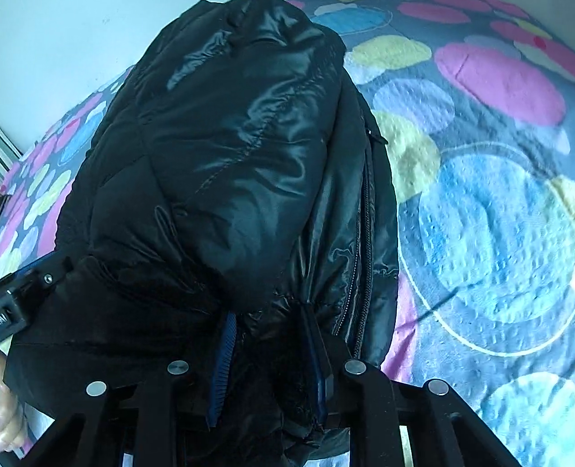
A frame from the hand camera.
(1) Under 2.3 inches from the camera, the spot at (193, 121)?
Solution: no
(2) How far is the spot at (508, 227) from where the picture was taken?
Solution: 4.8 inches
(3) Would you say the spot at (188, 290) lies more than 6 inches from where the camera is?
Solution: no
